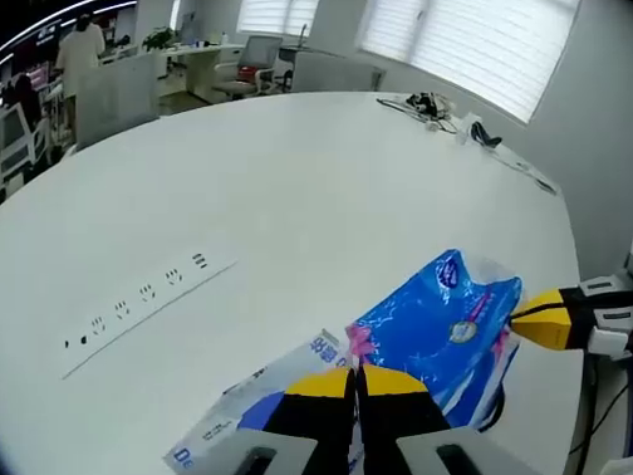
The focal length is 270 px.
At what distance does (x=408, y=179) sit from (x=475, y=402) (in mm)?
542

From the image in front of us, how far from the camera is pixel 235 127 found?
629 mm

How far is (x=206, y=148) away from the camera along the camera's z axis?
1.745 ft

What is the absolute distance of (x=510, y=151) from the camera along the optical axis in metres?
1.17

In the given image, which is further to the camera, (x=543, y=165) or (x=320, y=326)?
(x=543, y=165)

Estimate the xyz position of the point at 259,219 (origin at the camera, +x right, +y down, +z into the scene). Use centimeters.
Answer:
(-8.8, -2.8, 39.9)

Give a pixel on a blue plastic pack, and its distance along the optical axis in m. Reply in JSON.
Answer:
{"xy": [443, 328], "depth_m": 0.126}

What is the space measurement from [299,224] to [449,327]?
0.30m

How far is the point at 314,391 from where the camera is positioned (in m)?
0.09

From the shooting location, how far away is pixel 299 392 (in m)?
0.09

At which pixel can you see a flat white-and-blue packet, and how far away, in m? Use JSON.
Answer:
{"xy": [243, 410], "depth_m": 0.196}

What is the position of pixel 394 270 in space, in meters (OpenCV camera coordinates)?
(0.113, 0.048, 0.368)

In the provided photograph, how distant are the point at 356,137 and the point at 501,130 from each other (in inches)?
63.25

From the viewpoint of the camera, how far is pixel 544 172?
1.39 metres

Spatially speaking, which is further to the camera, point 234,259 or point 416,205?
point 416,205

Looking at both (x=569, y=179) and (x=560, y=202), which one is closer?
(x=560, y=202)

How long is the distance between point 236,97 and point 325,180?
7.931ft

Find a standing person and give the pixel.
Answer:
(79, 45)

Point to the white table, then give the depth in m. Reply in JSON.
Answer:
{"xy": [324, 177], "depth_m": 0.513}

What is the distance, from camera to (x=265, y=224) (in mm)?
393

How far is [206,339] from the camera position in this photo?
0.25 m
